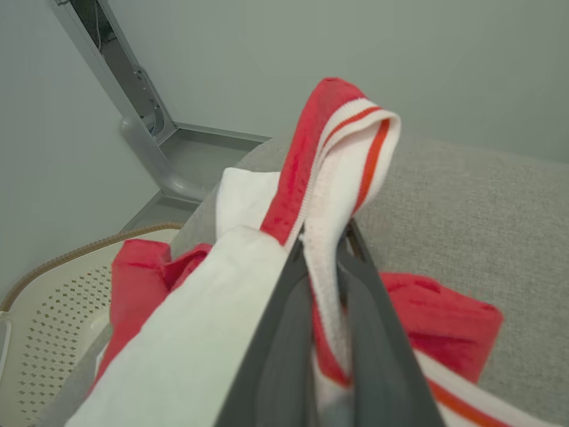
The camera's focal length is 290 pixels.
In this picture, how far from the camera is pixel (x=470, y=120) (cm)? 47 centimetres
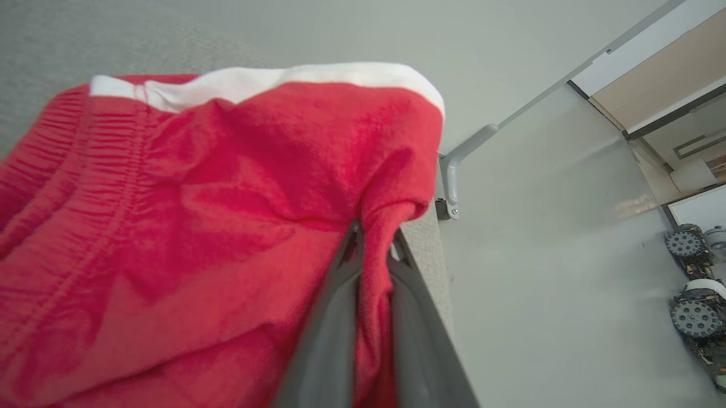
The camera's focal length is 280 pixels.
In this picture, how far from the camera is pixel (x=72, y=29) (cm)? 15 centimetres
